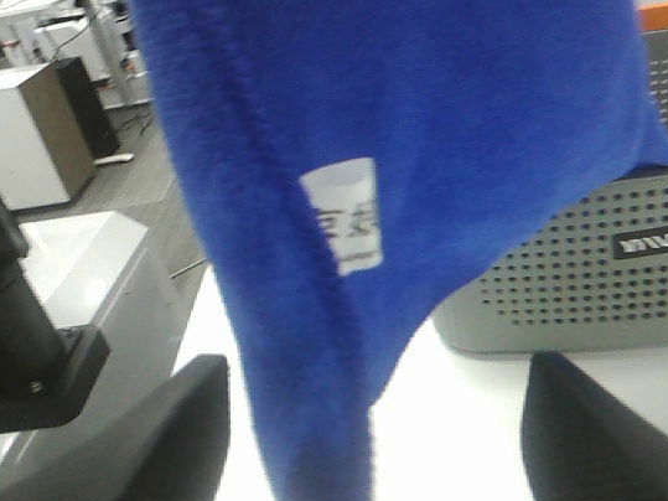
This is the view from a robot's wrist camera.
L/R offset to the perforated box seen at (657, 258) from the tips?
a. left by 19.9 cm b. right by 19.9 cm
b. right by 19.9 cm
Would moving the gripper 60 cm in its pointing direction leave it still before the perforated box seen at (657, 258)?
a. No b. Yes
a. No
